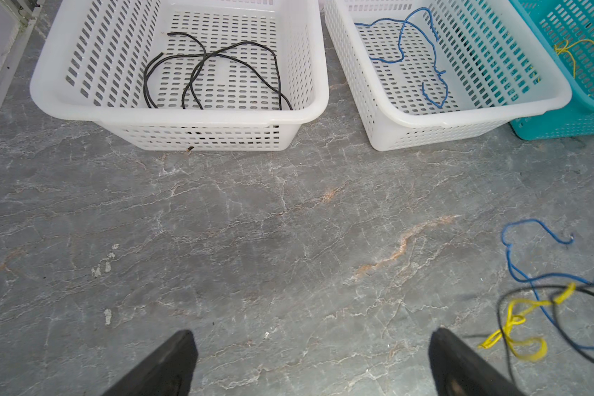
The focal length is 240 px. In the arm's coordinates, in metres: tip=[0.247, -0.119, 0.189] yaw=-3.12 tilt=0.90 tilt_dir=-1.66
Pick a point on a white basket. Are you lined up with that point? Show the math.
White basket: pixel (106, 36)
Going straight down, the gripper lands at: (282, 334)
Gap right in the image ≈ -0.219 m
Gap up in the image ≈ 0.295 m
Image right, in the arm's axes = (cos(yaw), sin(yaw)) = (cos(-3.12), sin(-3.12)) = (-1.000, -0.022)
Image up, in the arm's axes = (-sin(yaw), cos(yaw)) = (0.022, -1.000)
Move = gap right · image right + gap up · image up = -0.219 · (-1.000, -0.022) + 0.295 · (0.022, -1.000) = (0.225, -0.290) m
Target = tip + move = (0.247, -0.119) + (0.225, -0.290) = (0.472, -0.409) m
Length of the move = √(0.225² + (-0.290)²) = 0.367 m
Lined up (within 0.02 m)? 0.367 ≥ 0.02, so no
